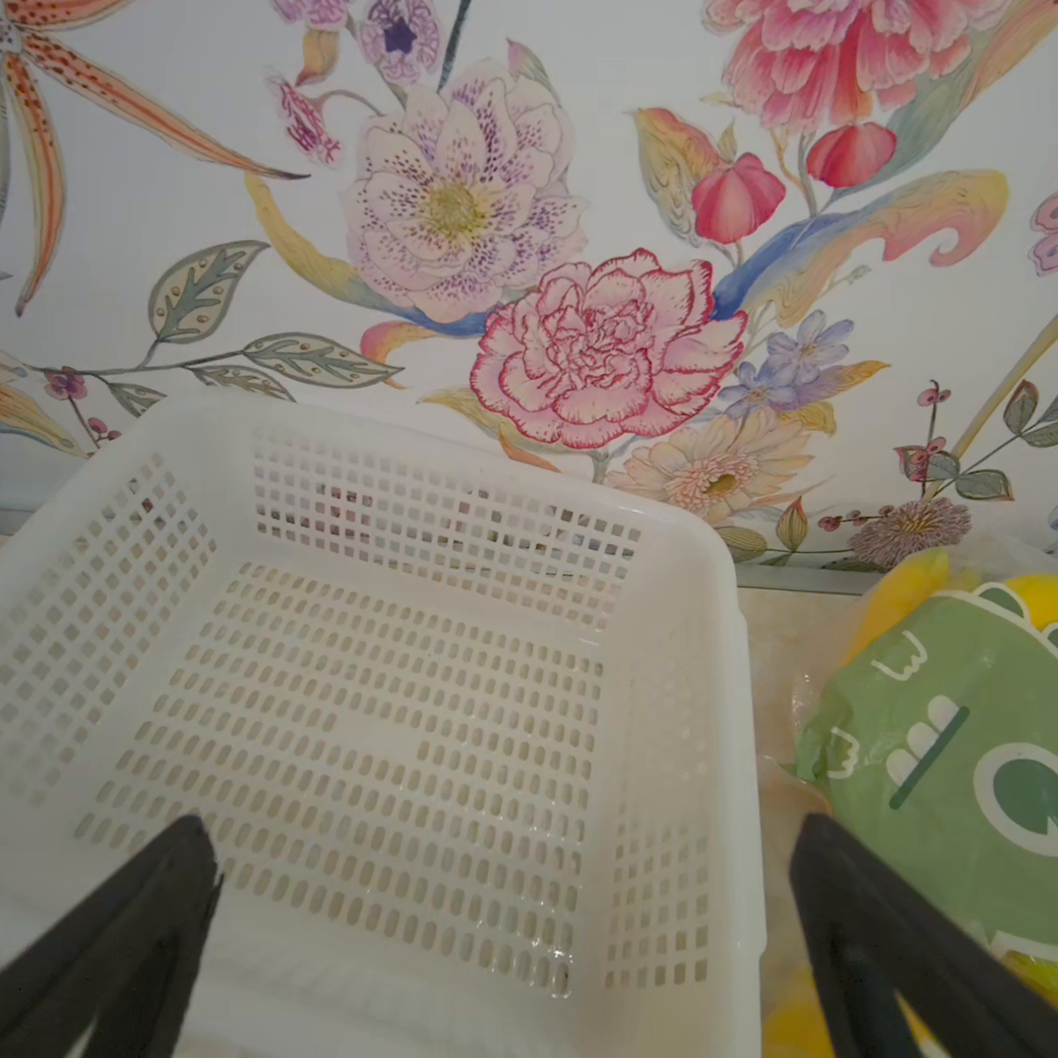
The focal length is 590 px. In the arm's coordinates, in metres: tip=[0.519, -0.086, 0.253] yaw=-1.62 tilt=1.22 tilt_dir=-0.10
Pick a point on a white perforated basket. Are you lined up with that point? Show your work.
White perforated basket: at (339, 633)
Spot straight below the gripper: (431, 1016)
Offset right in the picture ≈ -0.076 m
Offset up in the picture ≈ 0.180 m
Picture right, in the arm's axes = (cos(yaw), sin(yaw)) = (cos(-1.62), sin(-1.62)) = (-0.049, -0.999)
Picture up, in the arm's axes = (-sin(yaw), cos(yaw)) = (0.999, -0.049)
Move = offset right · picture right + offset up · picture up = -0.076 · (-0.049, -0.999) + 0.180 · (0.999, -0.049) = (0.184, 0.067) m
Target = tip + move = (0.519, -0.086) + (0.184, 0.067) = (0.703, -0.019) m
Length of the move = √(0.184² + 0.067²) = 0.196 m
Lined up (within 0.02 m)? 0.196 ≥ 0.02, so no
